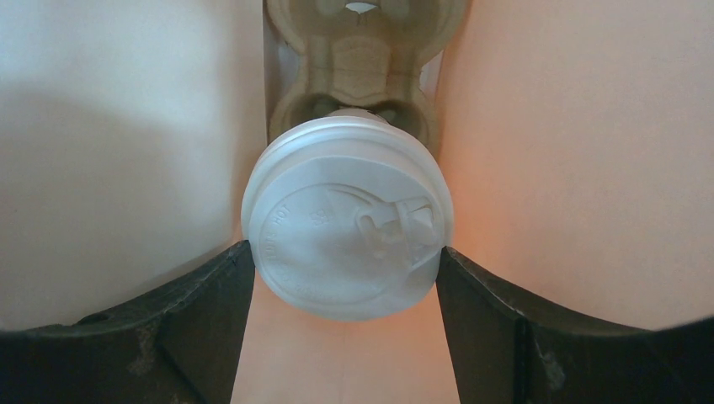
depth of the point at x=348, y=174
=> About 12.6 cm from the camera.
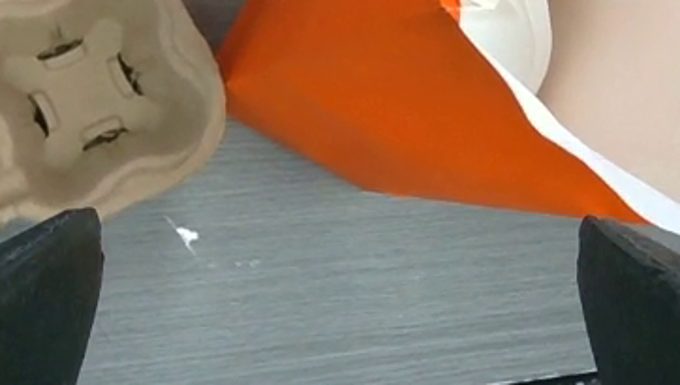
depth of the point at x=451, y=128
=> About 23.6 cm from the camera.
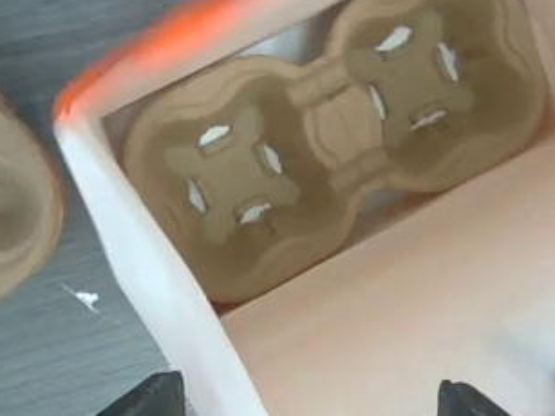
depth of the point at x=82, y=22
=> About 40.7 cm from the camera.
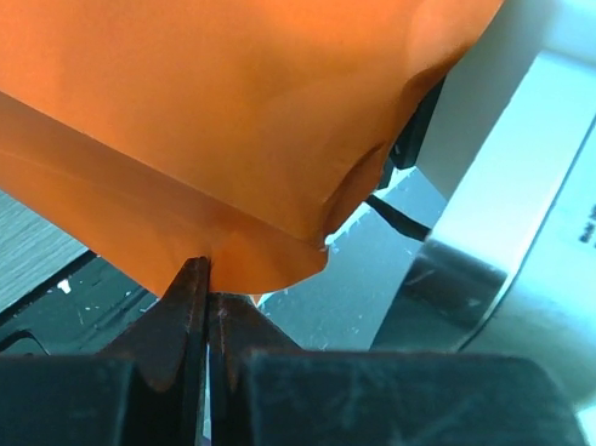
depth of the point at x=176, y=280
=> About 11.8 cm from the camera.
